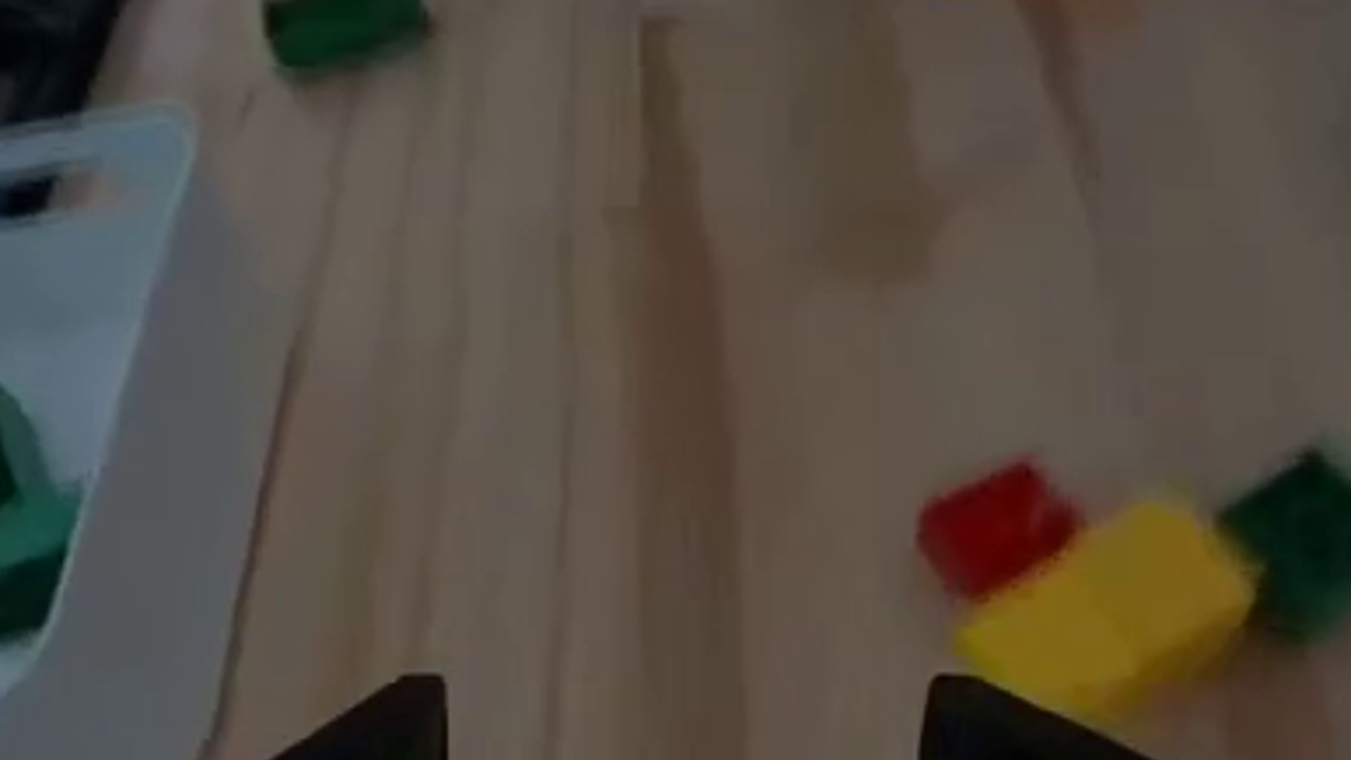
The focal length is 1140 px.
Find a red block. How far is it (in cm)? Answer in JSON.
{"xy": [999, 523], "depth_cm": 27.7}
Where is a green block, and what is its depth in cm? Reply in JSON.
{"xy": [1317, 527], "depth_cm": 25.7}
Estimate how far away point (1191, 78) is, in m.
0.368
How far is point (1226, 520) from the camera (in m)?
0.261
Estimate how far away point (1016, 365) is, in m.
0.324
